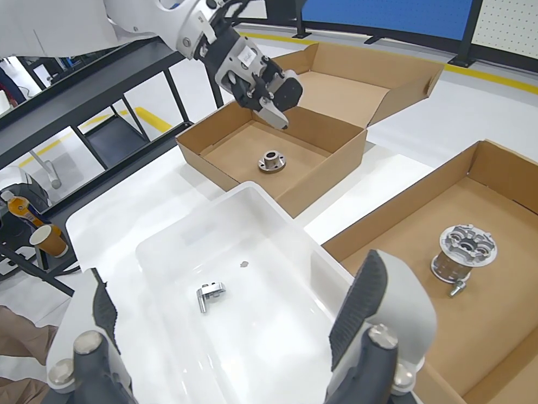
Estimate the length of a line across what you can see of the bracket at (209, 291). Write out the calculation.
True size ≈ 4.2 cm
Endpoints: (198, 304), (218, 282)
Size in the image = √((218 − 198)² + (304 − 282)²) = 30 px
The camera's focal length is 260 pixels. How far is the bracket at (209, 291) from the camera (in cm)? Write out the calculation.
Depth = focal length × true size ÷ size in the image = 260 × 4.2 ÷ 30 = 36.4 cm
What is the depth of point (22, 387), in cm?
93.9
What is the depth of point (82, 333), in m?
0.080
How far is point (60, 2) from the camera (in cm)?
27.4
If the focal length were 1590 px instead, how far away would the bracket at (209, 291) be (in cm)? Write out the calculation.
Depth = focal length × true size ÷ size in the image = 1590 × 4.2 ÷ 30 = 222.6 cm
